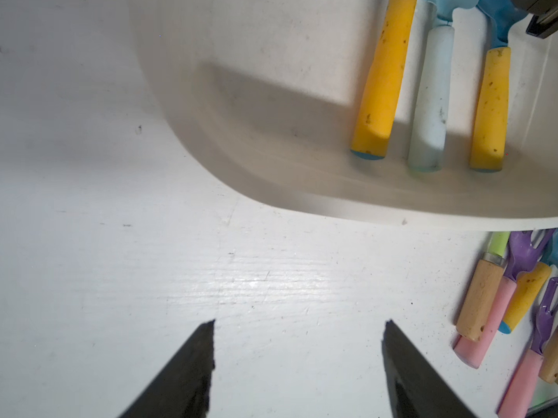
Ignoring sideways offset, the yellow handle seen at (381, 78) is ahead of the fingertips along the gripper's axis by 125 millimeters.
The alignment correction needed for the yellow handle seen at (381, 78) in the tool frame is 56 millimeters right and 68 millimeters up.
